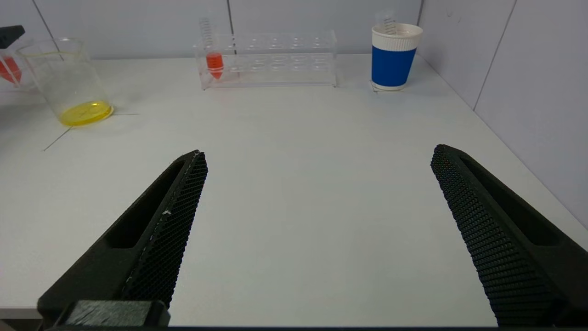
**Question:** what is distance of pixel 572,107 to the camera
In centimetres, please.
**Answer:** 28.3 centimetres.

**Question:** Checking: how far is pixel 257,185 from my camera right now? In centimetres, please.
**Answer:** 32.8 centimetres.

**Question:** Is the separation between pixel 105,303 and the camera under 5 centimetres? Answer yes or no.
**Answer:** No.

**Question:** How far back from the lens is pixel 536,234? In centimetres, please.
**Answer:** 8.1 centimetres.

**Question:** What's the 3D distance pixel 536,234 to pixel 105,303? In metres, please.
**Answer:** 0.107 metres.

